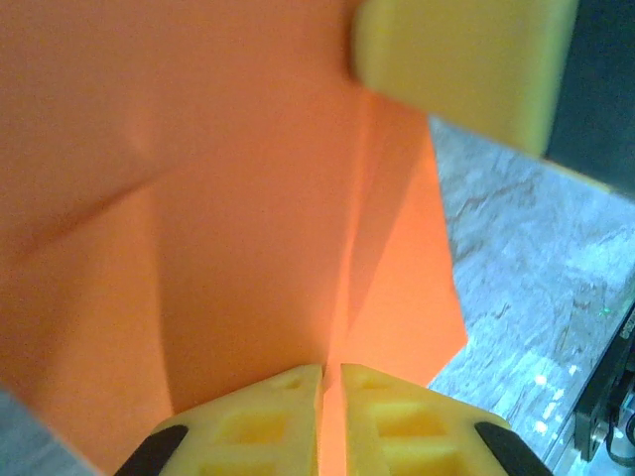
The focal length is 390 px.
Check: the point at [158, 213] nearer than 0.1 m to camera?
Yes.
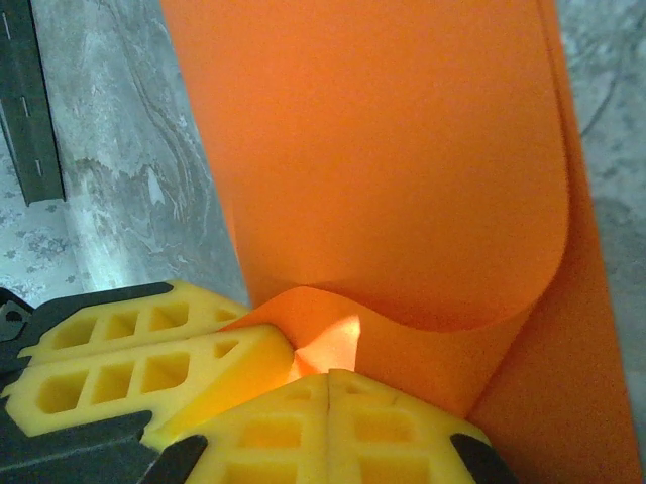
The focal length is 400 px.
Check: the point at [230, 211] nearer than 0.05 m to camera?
No.
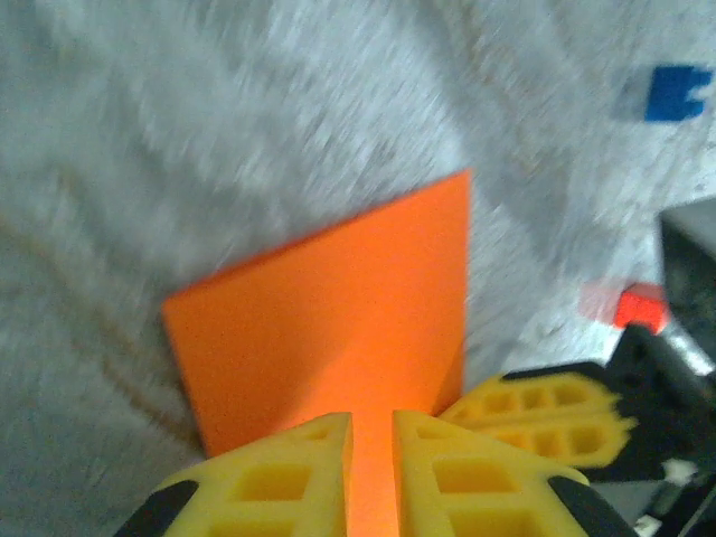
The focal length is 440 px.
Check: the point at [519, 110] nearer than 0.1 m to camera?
No.
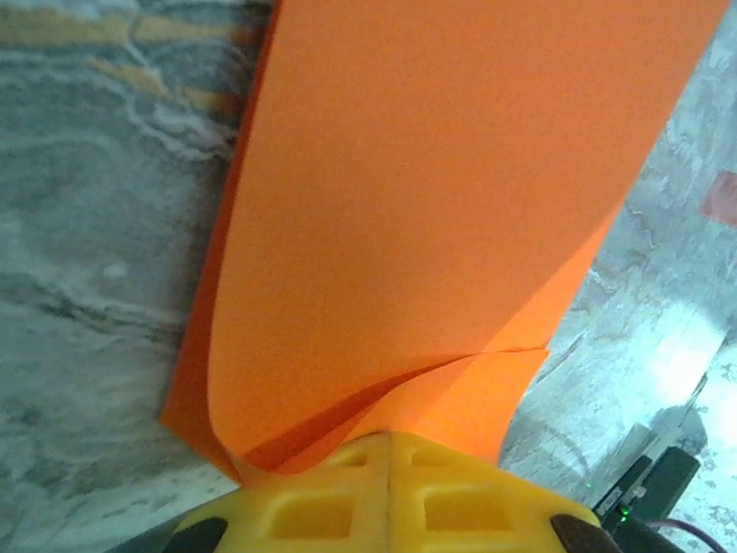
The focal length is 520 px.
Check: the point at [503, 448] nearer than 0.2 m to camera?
Yes.
